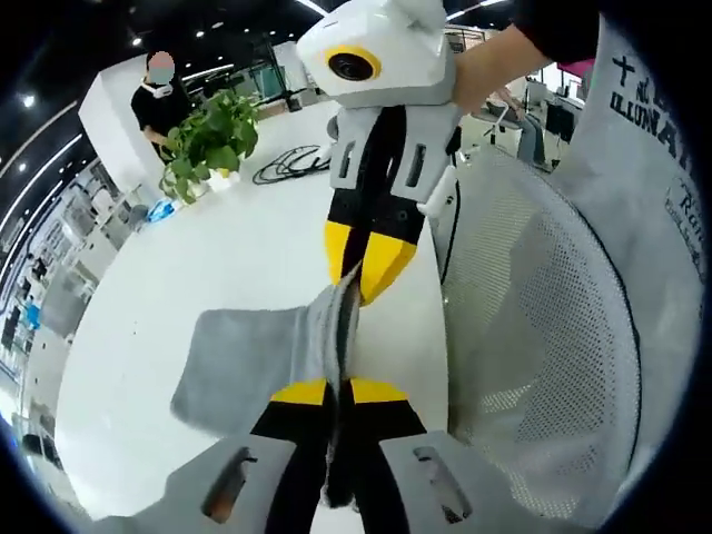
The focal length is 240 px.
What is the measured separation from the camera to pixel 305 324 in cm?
29.8

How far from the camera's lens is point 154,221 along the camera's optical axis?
0.700m

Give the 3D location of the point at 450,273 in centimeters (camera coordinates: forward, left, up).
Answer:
(31.0, -14.2, -0.2)

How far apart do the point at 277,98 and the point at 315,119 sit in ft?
2.643

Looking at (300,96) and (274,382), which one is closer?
(274,382)

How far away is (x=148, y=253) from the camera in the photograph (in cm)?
54.6

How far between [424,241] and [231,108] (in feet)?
2.099

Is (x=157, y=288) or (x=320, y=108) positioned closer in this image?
(x=157, y=288)

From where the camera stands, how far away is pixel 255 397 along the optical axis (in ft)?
0.799

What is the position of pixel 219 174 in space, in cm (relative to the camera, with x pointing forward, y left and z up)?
(58.7, 38.6, 29.1)

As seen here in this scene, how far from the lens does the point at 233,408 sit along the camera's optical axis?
23.6 centimetres

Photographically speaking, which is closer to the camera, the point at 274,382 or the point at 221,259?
the point at 274,382

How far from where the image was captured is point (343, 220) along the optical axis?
14.6cm

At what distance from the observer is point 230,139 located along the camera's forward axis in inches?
20.10

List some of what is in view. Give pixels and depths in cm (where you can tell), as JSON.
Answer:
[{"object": "grey towel", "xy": [249, 354], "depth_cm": 28.4}, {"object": "potted plant", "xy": [211, 138], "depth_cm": 48.9}, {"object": "person", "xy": [161, 100]}, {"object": "white table", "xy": [224, 267], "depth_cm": 40.8}]

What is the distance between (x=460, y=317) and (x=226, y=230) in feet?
1.644

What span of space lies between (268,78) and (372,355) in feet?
6.318

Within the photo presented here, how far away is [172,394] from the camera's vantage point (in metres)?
0.254
